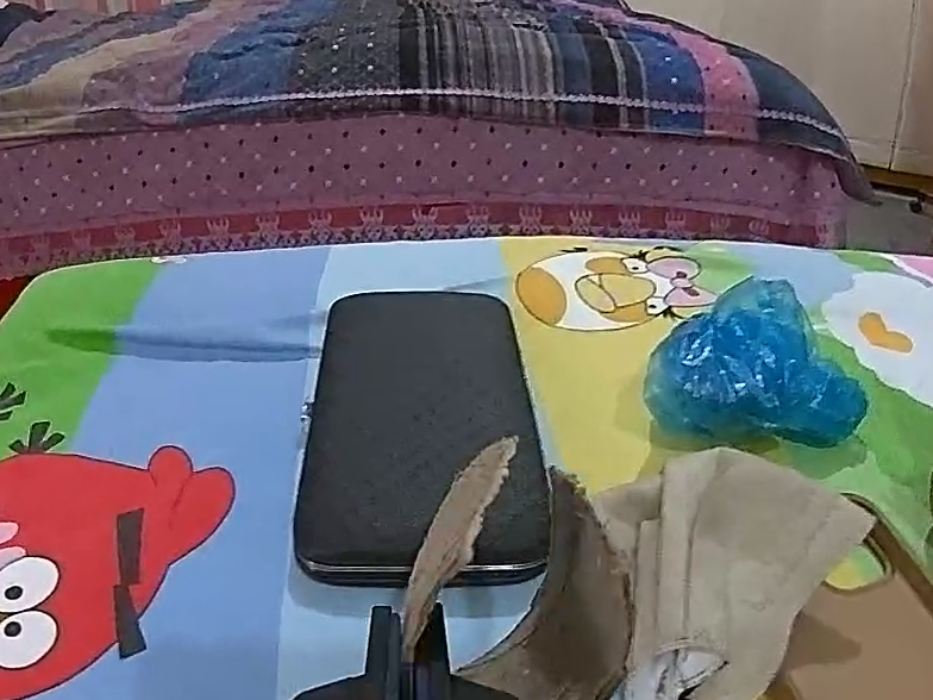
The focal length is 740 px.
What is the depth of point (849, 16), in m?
1.894
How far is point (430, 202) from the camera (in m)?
1.011
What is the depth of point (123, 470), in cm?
26.3
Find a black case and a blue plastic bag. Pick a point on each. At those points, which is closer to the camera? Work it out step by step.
Black case: pixel (420, 375), depth ≈ 27.8 cm
Blue plastic bag: pixel (738, 370), depth ≈ 24.1 cm
Comparison: 24.1 < 27.8
Answer: blue plastic bag
